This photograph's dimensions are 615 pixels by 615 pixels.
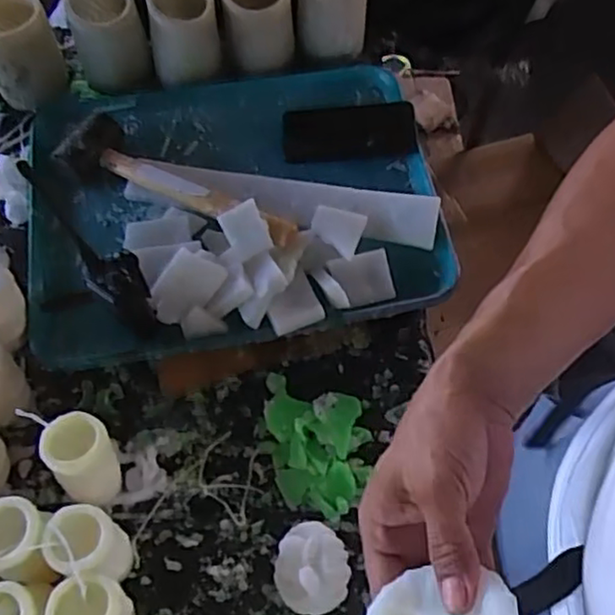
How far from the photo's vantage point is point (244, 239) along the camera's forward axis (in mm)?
708

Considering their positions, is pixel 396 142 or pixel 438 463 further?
pixel 396 142

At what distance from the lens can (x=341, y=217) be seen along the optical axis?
2.428 ft

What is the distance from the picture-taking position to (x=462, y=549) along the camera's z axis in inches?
13.66

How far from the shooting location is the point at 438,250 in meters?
0.742

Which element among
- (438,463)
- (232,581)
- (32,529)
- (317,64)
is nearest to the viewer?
(438,463)

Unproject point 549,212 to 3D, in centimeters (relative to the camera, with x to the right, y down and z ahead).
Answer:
(15.4, -6.0, 42.1)

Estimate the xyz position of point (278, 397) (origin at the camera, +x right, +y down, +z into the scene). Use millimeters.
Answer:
(-29, 91, 683)

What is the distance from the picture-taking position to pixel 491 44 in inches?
38.60

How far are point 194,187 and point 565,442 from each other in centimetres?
46.8

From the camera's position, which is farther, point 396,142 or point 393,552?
point 396,142

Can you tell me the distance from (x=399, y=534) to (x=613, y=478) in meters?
0.122

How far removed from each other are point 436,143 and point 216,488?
33.97 inches

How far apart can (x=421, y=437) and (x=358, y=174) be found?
475mm

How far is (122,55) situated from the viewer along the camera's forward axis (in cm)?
85.4

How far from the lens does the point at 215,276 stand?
0.694m

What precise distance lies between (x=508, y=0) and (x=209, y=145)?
0.478m

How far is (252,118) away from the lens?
0.859 meters

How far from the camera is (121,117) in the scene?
0.866 meters

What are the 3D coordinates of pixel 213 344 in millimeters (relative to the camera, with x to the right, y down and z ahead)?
(-97, 38, 699)

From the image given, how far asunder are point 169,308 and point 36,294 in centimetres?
15.5

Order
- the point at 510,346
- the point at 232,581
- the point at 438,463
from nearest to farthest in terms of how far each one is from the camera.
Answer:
the point at 438,463 < the point at 510,346 < the point at 232,581

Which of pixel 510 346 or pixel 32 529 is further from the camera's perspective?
pixel 32 529
